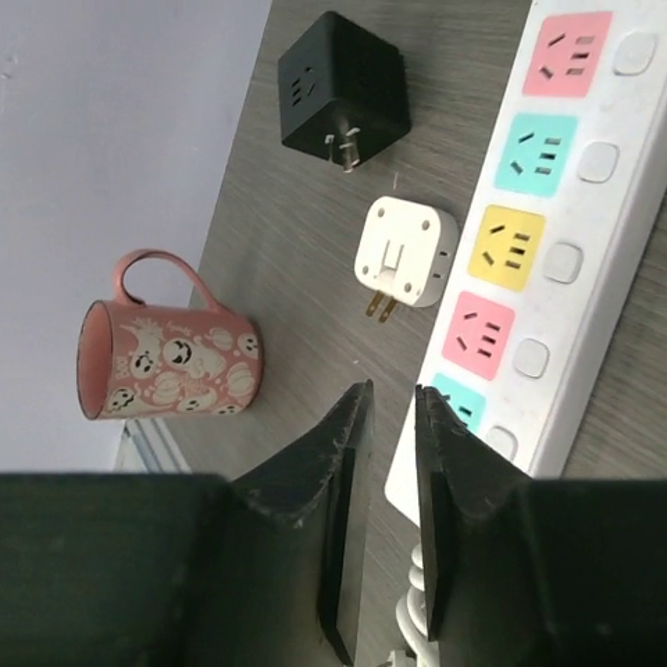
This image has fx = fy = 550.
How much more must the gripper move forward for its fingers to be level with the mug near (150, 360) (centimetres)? 14.5cm
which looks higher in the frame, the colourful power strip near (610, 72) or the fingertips The colourful power strip near (610, 72)
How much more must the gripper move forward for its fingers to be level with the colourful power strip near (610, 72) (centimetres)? 13.3cm
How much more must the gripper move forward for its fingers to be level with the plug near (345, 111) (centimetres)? 21.3cm
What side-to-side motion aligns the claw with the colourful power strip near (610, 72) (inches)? 3.3in to the right
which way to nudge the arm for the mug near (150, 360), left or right Left
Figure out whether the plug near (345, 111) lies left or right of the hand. Left
